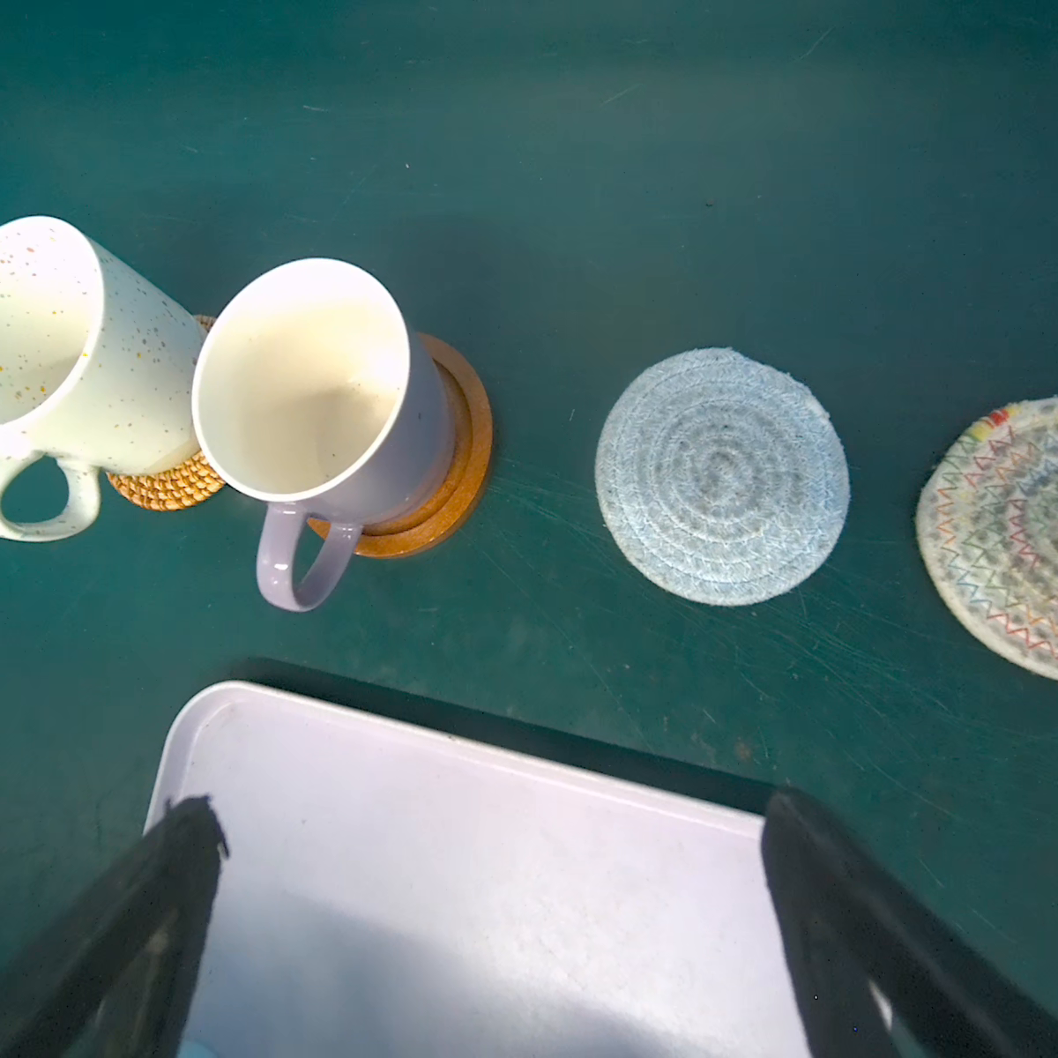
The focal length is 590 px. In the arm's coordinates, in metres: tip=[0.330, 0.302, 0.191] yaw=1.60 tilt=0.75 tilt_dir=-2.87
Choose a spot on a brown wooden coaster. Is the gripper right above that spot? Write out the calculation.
Brown wooden coaster: at (465, 459)
Going straight down, the gripper lands at: (558, 718)
Gap right in the picture ≈ -0.039 m
Gap up in the picture ≈ 0.111 m
Picture right, in the arm's axes = (cos(yaw), sin(yaw)) = (cos(1.60), sin(1.60)) = (-0.029, 1.000)
Picture up, in the arm's axes = (-sin(yaw), cos(yaw)) = (-1.000, -0.029)
Move = gap right × picture right + gap up × picture up = -0.039 × (-0.029, 1.000) + 0.111 × (-1.000, -0.029) = (-0.110, -0.042) m
Goal = tip + move = (0.330, 0.302) + (-0.110, -0.042) = (0.220, 0.260) m
Length of the move = √((-0.110)² + (-0.042)²) = 0.118 m
Lined up (within 0.02 m)? 0.118 ≥ 0.02, so no
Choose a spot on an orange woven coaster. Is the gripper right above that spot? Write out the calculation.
Orange woven coaster: at (171, 486)
Going straight down, the gripper lands at: (558, 718)
Gap right in the picture ≈ -0.204 m
Gap up in the picture ≈ 0.110 m
Picture right, in the arm's axes = (cos(yaw), sin(yaw)) = (cos(1.60), sin(1.60)) = (-0.029, 1.000)
Picture up, in the arm's axes = (-sin(yaw), cos(yaw)) = (-1.000, -0.029)
Move = gap right × picture right + gap up × picture up = -0.204 × (-0.029, 1.000) + 0.110 × (-1.000, -0.029) = (-0.104, -0.207) m
Goal = tip + move = (0.330, 0.302) + (-0.104, -0.207) = (0.226, 0.095) m
Length of the move = √((-0.104)² + (-0.207)²) = 0.232 m
Lined up (within 0.02 m)? 0.232 ≥ 0.02, so no
